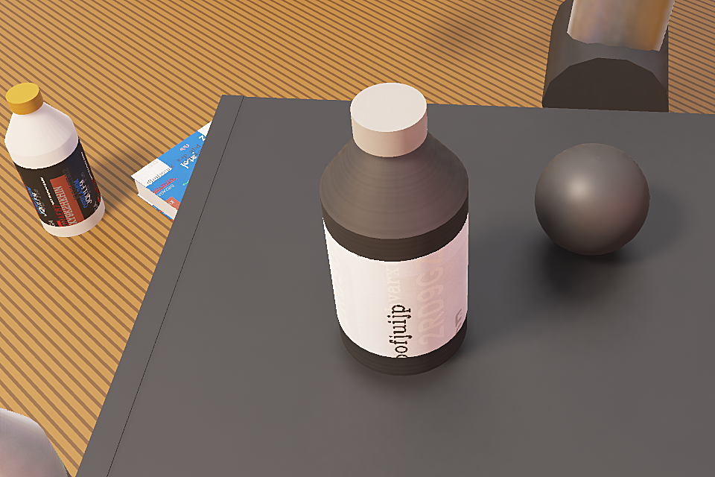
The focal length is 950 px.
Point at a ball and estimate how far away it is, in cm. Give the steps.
Location: (592, 199)
Edge pixels: (535, 199), (649, 199)
Size in pixels = 649 - 535 = 114 px
Real size ≈ 5.5 cm
Distance = focal length × real size / size in pixels = 950 × 5.5 / 114 = 45.8 cm
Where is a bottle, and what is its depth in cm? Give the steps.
Location: (51, 164)
Edge pixels: (17, 84), (83, 233)
Size in pixels = √((83 - 17)² + (233 - 84)²) = 163 px
Real size ≈ 16.3 cm
Distance = focal length × real size / size in pixels = 950 × 16.3 / 163 = 95.0 cm
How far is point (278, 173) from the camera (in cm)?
55.8
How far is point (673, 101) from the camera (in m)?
1.022
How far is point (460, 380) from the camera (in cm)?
45.1
